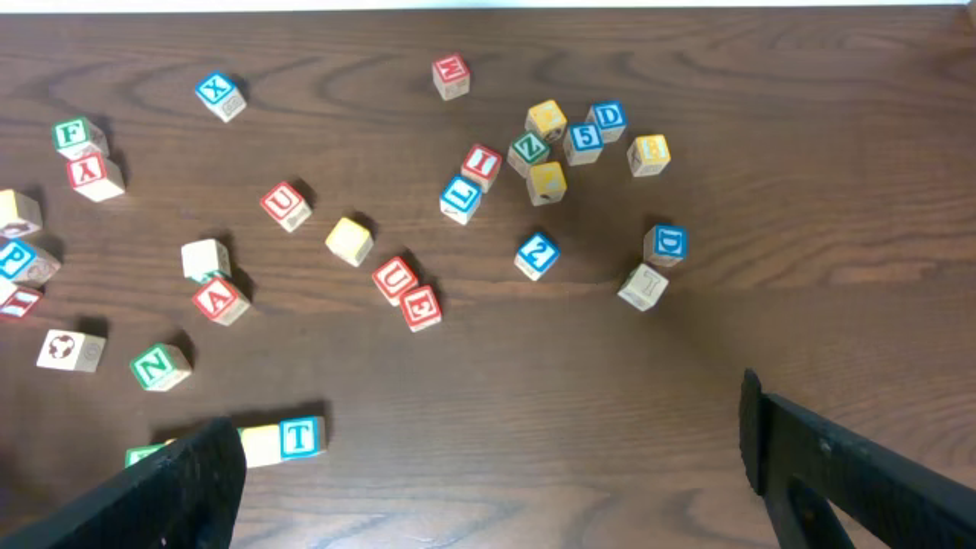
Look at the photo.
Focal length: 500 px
If we only count the gripper's forward direction, how far is the blue-faced cube @ (537, 256) from the fingertips? I need it in centimetres.
35.3 cm in the pointing direction.

Tell me the sideways distance I'd have to cover to line up with the blue-faced cube @ (537, 256). I need it in centimetres.
It's 4.8 cm right.

